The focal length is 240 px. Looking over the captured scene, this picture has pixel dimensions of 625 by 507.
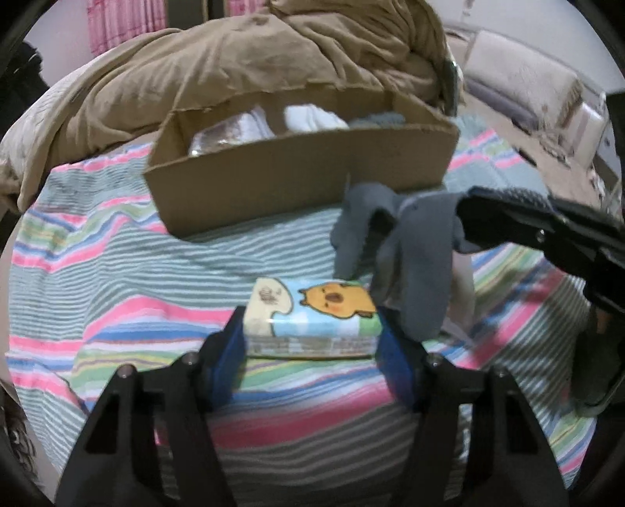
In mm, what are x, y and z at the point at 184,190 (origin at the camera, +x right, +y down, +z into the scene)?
(-82, -40, 138)

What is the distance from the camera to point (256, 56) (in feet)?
1.08

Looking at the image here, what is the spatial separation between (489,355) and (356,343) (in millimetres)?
93

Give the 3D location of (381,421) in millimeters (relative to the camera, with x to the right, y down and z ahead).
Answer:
(28, 67, 74)

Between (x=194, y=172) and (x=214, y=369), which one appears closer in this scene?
(x=214, y=369)

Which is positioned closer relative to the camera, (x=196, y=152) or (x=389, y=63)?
(x=196, y=152)

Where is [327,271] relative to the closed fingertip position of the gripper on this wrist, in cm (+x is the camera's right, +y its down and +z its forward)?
(1.2, -2.2, 2.5)

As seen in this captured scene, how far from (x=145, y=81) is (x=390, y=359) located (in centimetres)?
53.7

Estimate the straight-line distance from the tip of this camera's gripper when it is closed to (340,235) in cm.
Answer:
5.4

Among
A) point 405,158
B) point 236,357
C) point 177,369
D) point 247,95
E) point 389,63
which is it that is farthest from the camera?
point 389,63

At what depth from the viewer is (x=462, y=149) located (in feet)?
0.86

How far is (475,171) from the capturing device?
230 mm

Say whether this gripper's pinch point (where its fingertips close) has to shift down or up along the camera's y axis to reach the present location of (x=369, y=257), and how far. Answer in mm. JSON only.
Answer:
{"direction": "up", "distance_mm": 31}

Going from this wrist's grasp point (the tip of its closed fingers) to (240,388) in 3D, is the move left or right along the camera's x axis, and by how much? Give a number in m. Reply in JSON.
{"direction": "left", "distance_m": 0.030}

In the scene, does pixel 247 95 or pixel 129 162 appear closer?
pixel 247 95

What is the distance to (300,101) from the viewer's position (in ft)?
0.71

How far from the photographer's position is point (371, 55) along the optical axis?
0.38 m

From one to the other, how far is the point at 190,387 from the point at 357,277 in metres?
0.11

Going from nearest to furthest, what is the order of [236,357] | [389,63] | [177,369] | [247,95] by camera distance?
[177,369], [236,357], [247,95], [389,63]

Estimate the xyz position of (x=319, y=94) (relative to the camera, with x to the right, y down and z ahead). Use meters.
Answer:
(0.010, -0.170, 0.217)

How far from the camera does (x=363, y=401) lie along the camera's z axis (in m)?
0.08

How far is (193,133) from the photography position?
20.6 centimetres

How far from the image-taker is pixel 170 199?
0.14 m

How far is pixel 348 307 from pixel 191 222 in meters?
0.13

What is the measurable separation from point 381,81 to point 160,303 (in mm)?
563

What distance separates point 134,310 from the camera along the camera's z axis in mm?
104

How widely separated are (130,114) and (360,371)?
53.5 cm
